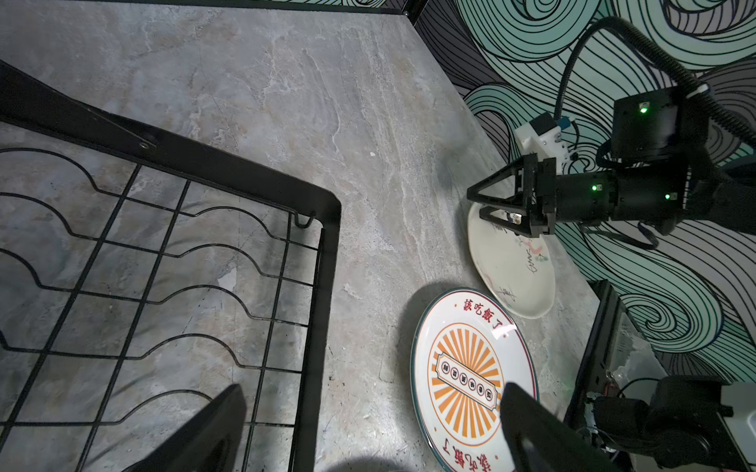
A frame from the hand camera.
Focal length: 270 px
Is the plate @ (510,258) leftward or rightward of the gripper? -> Right, no doubt.
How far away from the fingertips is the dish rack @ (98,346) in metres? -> That's about 0.208 metres.
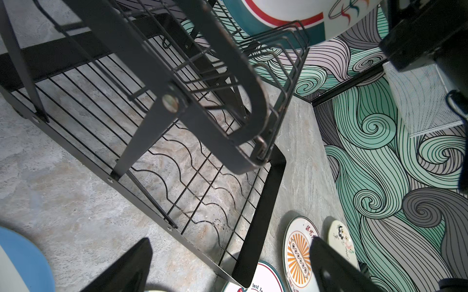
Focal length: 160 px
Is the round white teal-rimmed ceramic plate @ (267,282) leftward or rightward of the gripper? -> Right, no doubt.
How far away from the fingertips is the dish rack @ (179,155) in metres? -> That's about 0.236 metres.
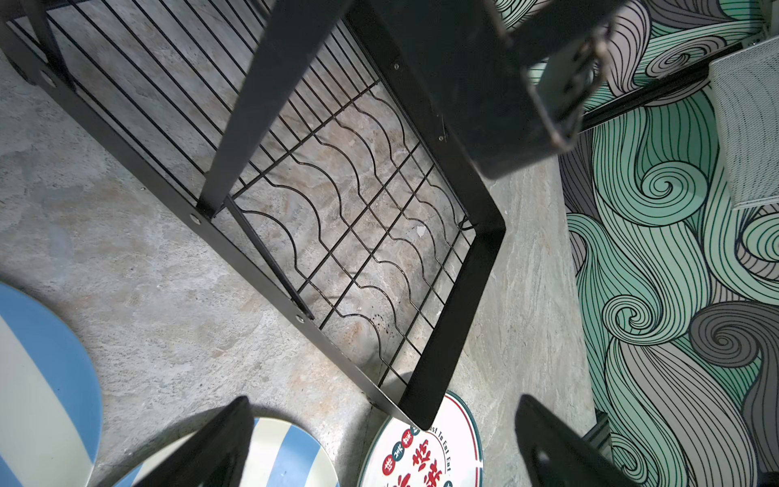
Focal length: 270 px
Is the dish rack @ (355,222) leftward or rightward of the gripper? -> Left, no doubt.
